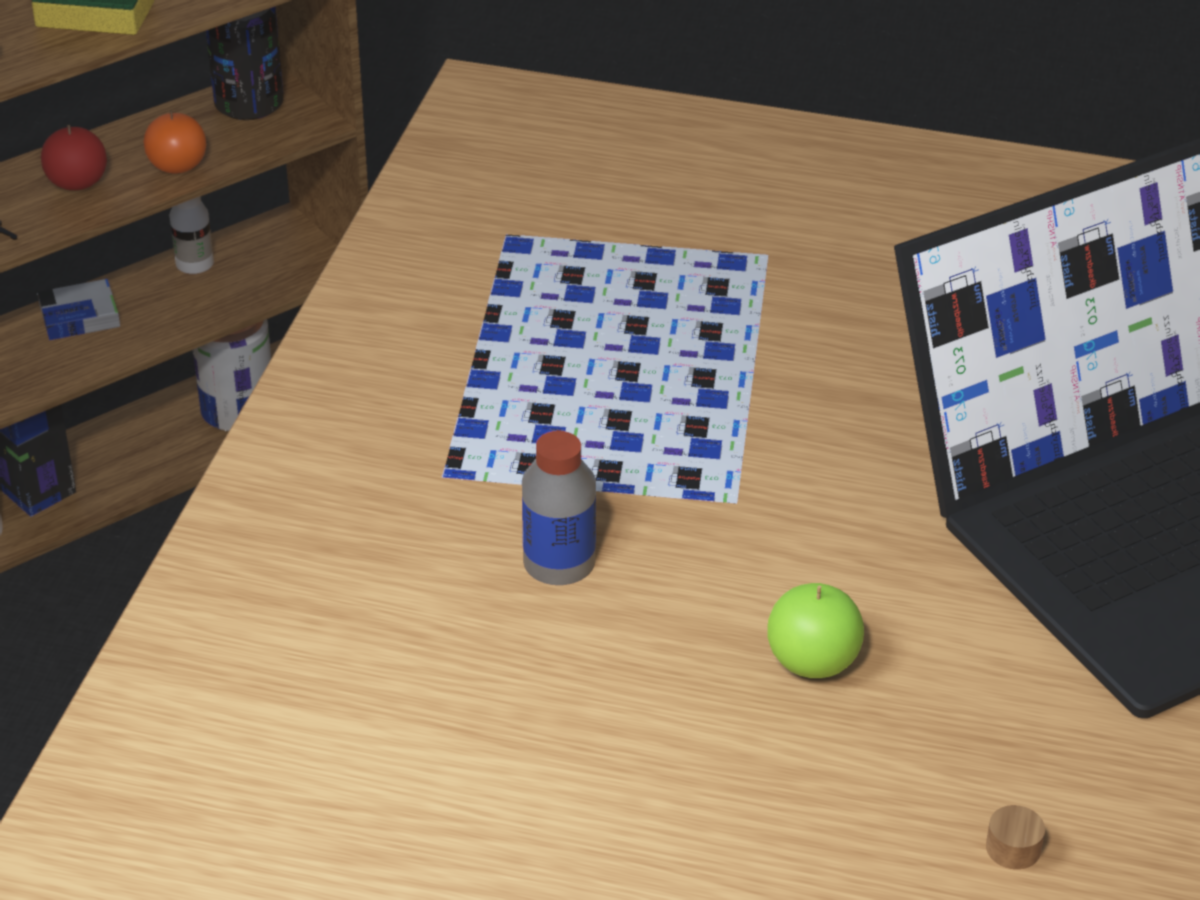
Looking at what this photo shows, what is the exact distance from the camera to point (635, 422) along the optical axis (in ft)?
5.972

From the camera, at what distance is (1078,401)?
1759mm

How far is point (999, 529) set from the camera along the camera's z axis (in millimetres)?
1718

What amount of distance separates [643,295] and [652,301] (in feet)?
0.034

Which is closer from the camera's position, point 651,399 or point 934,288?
point 934,288

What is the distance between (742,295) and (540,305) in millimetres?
157

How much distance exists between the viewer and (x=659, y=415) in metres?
1.826

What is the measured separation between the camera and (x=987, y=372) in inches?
67.65

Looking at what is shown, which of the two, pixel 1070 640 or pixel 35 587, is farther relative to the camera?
pixel 35 587

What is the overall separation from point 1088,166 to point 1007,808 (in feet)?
2.419

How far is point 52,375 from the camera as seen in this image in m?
2.700

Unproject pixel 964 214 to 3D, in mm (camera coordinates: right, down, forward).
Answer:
(295, -191, 2022)

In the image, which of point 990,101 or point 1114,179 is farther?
point 990,101

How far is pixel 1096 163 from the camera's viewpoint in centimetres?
207.8

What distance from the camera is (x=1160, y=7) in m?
3.690

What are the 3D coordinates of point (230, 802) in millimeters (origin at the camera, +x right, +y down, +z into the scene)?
(-228, 218, 1542)

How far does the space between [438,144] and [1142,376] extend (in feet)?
2.105
